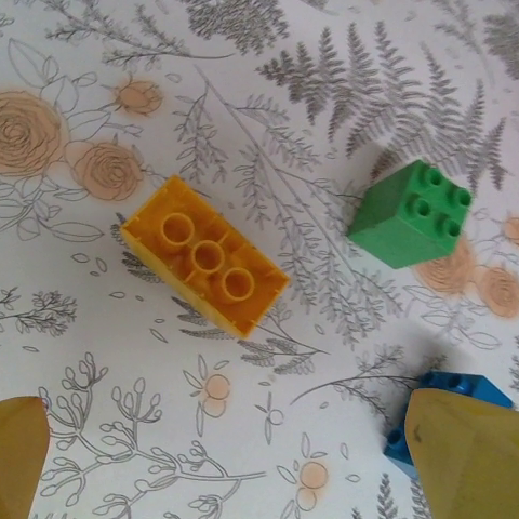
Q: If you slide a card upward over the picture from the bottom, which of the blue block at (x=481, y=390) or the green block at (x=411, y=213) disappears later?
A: the green block
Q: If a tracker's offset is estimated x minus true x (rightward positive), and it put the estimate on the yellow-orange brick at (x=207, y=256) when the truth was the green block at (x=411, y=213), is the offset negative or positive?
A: negative
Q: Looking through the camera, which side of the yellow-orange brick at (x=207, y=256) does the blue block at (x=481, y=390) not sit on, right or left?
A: left
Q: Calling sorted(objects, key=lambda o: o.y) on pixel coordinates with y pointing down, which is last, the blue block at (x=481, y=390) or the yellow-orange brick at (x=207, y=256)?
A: the blue block
